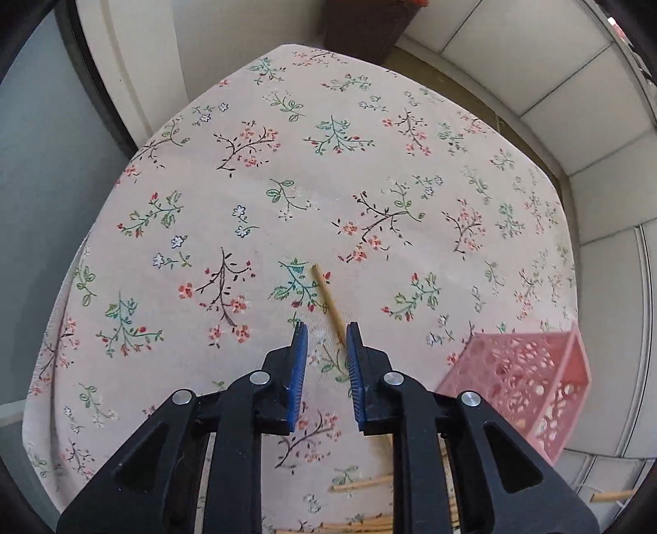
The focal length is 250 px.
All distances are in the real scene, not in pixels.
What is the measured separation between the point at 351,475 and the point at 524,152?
1.176m

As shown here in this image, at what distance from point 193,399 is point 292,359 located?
4.0 cm

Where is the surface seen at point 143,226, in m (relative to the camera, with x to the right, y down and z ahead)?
(-0.129, -0.029, 0.140)

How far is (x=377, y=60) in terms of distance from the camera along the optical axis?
585 millimetres

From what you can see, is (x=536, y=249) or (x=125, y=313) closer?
(x=125, y=313)

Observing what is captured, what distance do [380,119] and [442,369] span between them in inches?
8.83

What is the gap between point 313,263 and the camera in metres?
0.166

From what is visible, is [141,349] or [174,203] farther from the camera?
[174,203]

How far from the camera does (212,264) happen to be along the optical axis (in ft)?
0.491

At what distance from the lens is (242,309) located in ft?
0.492

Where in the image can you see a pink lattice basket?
(522, 385)

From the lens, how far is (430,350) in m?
0.177

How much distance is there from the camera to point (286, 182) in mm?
172

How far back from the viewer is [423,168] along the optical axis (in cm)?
20.4

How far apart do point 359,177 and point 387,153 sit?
40mm

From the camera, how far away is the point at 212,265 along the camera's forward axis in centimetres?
15.0

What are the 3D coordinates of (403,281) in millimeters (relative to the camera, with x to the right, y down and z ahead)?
(54, 10, 180)

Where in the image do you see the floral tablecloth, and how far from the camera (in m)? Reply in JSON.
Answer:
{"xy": [255, 197], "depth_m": 0.164}

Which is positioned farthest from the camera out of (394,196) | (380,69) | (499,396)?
(380,69)
